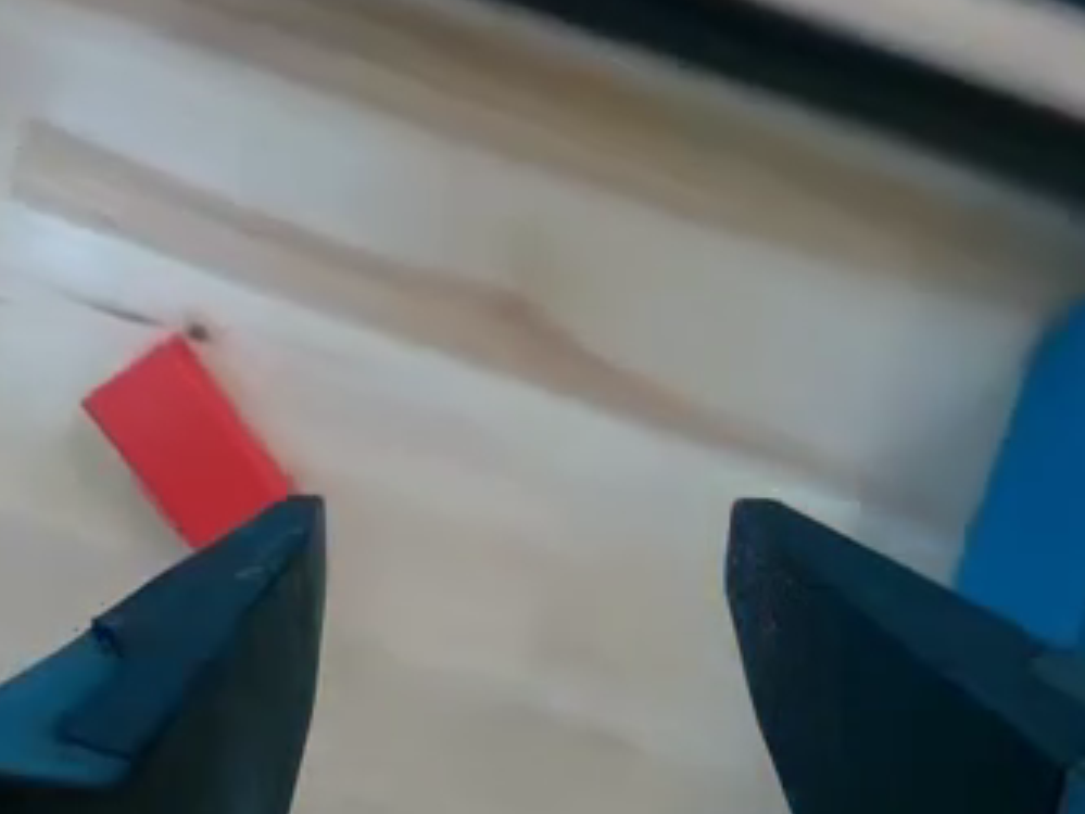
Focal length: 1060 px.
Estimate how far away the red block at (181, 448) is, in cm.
28.8
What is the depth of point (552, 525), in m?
0.30
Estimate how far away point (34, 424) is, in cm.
30.6
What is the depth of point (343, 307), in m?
0.30
